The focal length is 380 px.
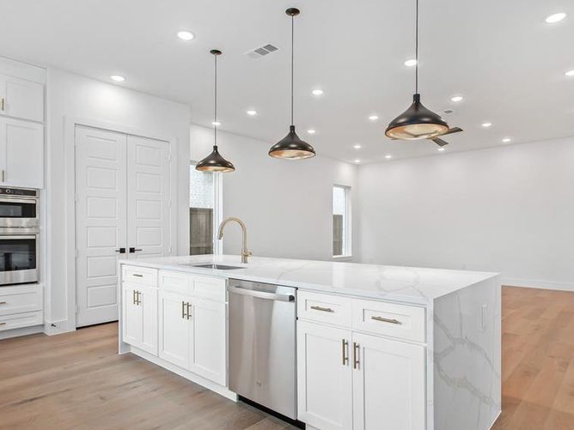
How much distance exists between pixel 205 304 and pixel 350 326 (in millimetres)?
1275

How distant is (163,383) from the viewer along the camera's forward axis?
9.63 feet

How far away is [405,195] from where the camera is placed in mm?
9488

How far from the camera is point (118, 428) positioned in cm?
225

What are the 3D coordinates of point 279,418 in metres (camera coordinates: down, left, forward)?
(1.30, 0.04, 2.35)

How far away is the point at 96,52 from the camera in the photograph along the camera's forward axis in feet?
13.3

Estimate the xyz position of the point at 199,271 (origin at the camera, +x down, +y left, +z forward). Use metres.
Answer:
(0.43, 0.65, 2.83)

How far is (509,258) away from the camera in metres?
7.79

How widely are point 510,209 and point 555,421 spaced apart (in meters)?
6.45

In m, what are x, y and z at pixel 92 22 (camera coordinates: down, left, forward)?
(-1.70, 1.72, 3.46)

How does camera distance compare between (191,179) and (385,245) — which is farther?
(385,245)

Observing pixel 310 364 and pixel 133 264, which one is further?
pixel 133 264

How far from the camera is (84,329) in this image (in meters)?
4.54

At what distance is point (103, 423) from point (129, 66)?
3656 millimetres

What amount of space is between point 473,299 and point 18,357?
156 inches

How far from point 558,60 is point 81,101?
5.37 metres

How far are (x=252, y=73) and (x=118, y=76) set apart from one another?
1636 mm

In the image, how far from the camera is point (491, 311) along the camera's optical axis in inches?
89.3

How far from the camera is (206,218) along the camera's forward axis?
270 inches

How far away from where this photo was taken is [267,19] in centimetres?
334

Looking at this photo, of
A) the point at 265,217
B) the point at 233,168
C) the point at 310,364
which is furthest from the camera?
the point at 265,217

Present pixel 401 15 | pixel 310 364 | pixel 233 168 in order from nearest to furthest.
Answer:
1. pixel 310 364
2. pixel 401 15
3. pixel 233 168

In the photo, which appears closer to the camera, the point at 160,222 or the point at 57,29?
the point at 57,29
